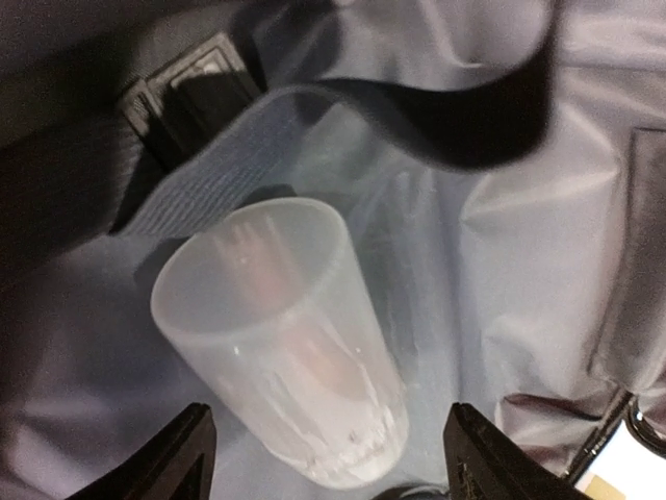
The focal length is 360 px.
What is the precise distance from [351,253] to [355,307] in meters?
0.012

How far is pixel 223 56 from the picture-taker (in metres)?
0.066

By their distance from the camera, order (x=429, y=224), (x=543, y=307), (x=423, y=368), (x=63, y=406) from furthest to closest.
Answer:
(x=543, y=307)
(x=423, y=368)
(x=429, y=224)
(x=63, y=406)

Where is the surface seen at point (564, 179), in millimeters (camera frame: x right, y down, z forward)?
(117, -33, 149)

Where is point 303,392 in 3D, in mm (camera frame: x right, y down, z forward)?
(-6, 32, 73)

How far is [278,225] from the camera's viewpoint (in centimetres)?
7.5

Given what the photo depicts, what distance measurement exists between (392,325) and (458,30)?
104mm

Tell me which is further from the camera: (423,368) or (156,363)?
(423,368)

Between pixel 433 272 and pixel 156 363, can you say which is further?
pixel 433 272

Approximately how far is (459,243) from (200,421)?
12.4 centimetres

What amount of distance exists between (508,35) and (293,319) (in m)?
0.108

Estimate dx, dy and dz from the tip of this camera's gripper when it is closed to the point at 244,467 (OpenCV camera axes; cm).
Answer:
(-3.6, 4.0, 3.1)

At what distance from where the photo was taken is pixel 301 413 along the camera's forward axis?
0.250 ft

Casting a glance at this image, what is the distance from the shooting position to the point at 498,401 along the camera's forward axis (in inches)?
10.59

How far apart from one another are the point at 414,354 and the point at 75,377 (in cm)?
12.9

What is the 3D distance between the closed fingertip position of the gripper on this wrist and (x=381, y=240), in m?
0.057

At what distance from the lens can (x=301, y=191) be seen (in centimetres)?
8.7

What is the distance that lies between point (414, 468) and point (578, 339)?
0.485 feet

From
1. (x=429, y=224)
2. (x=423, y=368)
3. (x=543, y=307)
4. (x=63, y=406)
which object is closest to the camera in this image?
(x=63, y=406)

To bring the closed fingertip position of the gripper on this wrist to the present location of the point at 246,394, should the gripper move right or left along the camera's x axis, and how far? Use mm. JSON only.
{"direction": "left", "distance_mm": 18}

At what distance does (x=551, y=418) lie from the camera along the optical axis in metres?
0.255

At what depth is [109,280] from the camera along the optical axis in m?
0.071

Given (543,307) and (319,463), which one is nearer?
(319,463)

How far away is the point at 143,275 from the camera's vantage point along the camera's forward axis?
76 millimetres

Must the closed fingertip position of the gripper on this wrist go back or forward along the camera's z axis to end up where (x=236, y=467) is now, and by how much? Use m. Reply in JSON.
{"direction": "forward", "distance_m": 0.028}

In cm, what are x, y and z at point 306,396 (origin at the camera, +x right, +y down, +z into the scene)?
(-0.5, 3.3, 7.4)

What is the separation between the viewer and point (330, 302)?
0.068 metres
